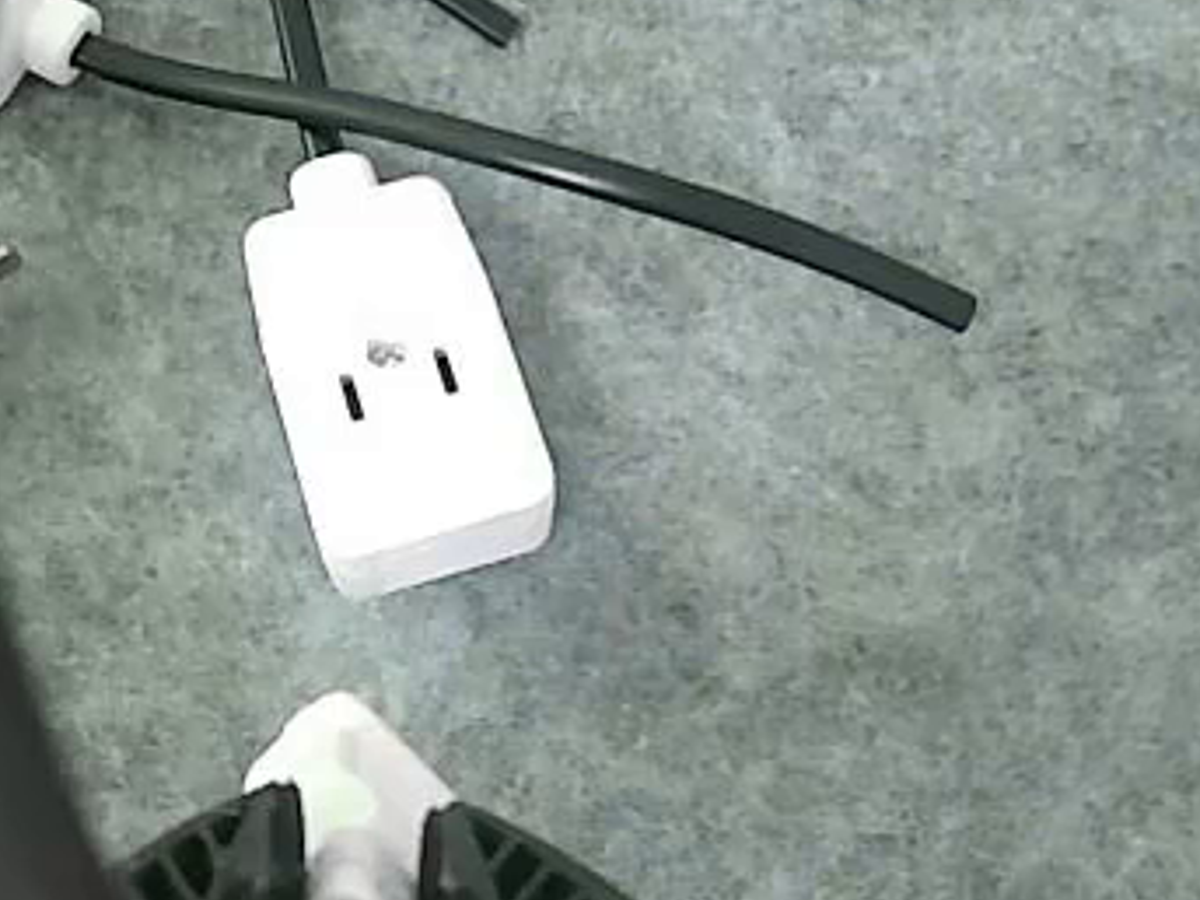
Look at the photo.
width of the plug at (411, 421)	3 centimeters
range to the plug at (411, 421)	19 centimeters
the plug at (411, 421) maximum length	6 centimeters
